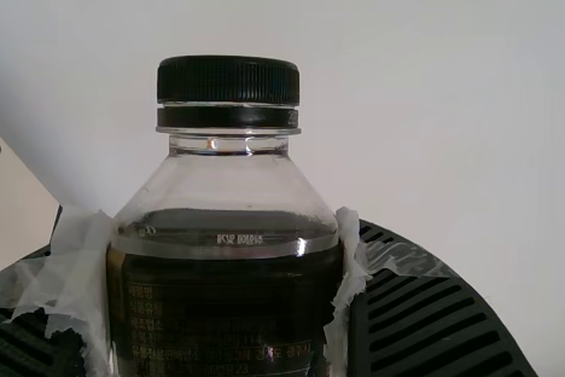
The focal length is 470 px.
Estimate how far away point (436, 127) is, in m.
0.586
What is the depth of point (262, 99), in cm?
10.4
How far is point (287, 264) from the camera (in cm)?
9.6
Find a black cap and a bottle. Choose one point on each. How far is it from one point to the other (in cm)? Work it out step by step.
Black cap: at (188, 79), depth ≈ 10.3 cm
Bottle: at (226, 260), depth ≈ 9.5 cm
Difference in the image plane ≈ 4.0 cm
Depth difference = 10.3 - 9.5 = 0.8 cm
Total distance = √(difference in the image plane² + depth difference²) = √(4.0² + 0.8²) = 4.1 cm
